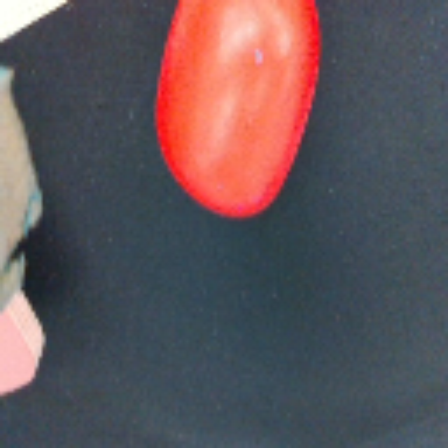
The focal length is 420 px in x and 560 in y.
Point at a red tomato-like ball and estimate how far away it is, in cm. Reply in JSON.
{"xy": [239, 78], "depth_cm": 11.7}
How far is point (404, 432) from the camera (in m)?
0.220
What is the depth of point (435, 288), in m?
0.187
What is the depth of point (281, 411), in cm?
21.3
